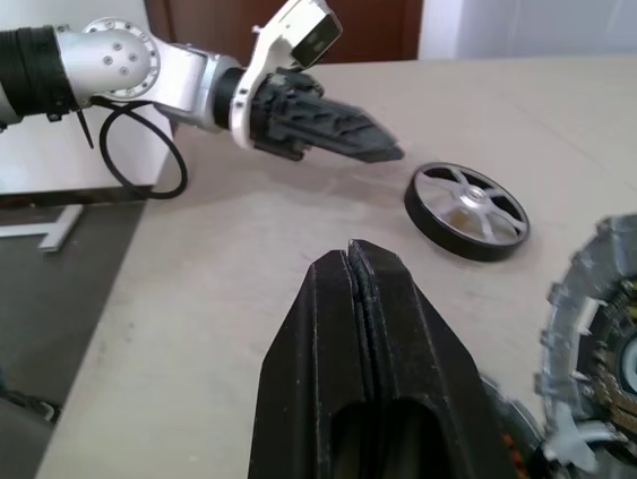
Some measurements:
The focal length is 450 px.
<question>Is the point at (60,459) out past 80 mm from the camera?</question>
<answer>yes</answer>
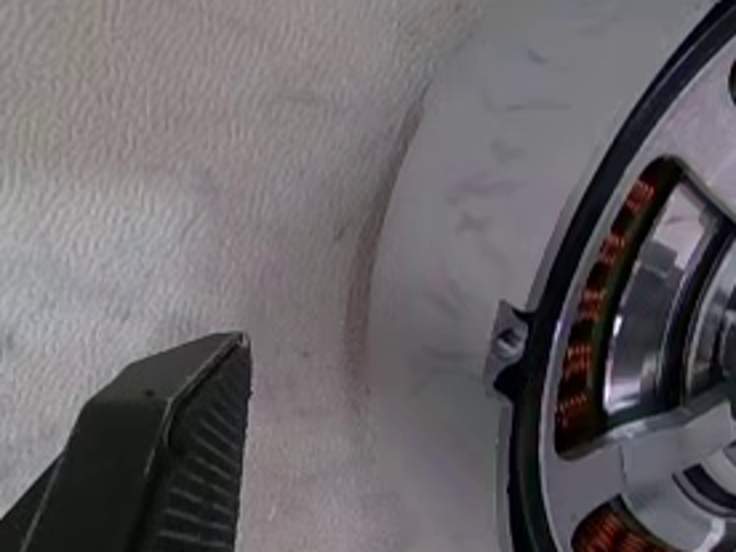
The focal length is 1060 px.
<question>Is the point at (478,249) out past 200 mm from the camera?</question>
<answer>no</answer>
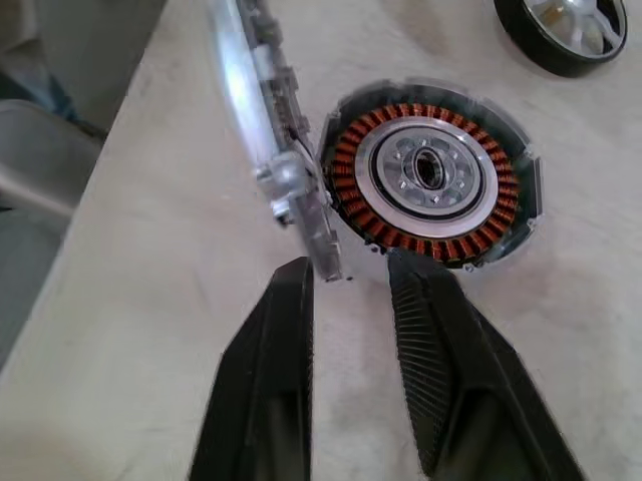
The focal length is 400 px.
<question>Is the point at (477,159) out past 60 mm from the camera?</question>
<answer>yes</answer>
